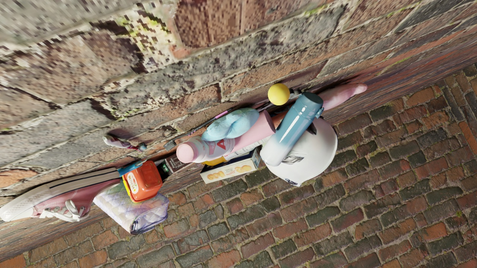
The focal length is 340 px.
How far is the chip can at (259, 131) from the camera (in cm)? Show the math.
Edge pixels: (233, 155), (286, 110)
Real size across the line of sight ≈ 18.9 cm
Apparent size = √((286 − 233)² + (155 − 110)²) = 70 px
Depth = focal length × real size / apparent size = 340 × 18.9 / 70 = 91.8 cm
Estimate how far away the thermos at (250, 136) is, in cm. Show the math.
Edge pixels: (268, 113), (228, 153)
Real size across the line of sight ≈ 14.5 cm
Apparent size = √((268 − 228)² + (153 − 113)²) = 57 px
Depth = focal length × real size / apparent size = 340 × 14.5 / 57 = 86.5 cm
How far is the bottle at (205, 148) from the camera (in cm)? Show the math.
Edge pixels: (176, 148), (233, 148)
Real size across the line of sight ≈ 12.4 cm
Apparent size = 233 − 176 = 57 px
Depth = focal length × real size / apparent size = 340 × 12.4 / 57 = 74.0 cm
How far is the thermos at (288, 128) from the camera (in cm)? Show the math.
Edge pixels: (317, 95), (267, 164)
Real size across the line of sight ≈ 21.4 cm
Apparent size = √((317 − 267)² + (164 − 95)²) = 85 px
Depth = focal length × real size / apparent size = 340 × 21.4 / 85 = 85.6 cm
